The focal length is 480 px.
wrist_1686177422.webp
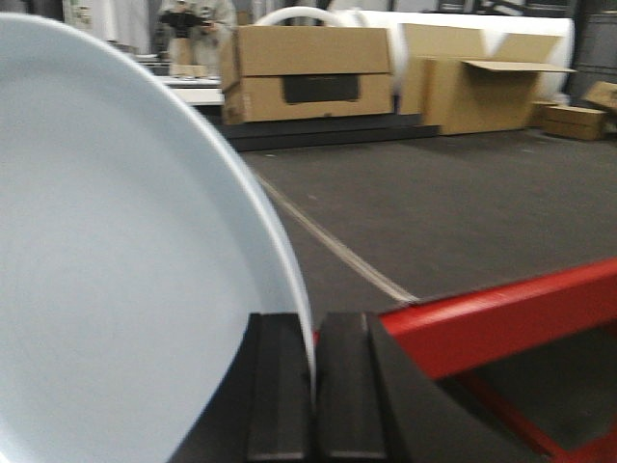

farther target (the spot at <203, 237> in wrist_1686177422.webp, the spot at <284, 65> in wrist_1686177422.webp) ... The spot at <284, 65> in wrist_1686177422.webp
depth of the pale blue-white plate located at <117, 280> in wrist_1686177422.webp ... 0.15 meters
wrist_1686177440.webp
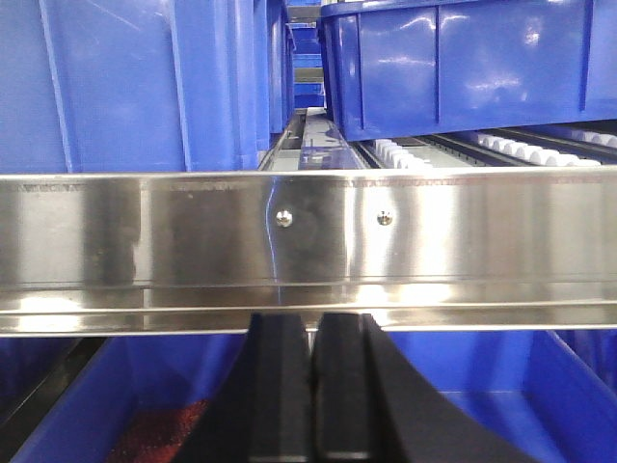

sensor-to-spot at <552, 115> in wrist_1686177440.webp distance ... 0.65 meters
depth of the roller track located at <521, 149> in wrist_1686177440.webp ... 0.55 meters
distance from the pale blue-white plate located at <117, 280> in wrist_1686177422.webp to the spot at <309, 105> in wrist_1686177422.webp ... 1.42 meters
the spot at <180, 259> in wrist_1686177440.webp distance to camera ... 0.28 meters
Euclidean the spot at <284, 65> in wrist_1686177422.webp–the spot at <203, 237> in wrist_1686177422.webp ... 1.39 meters
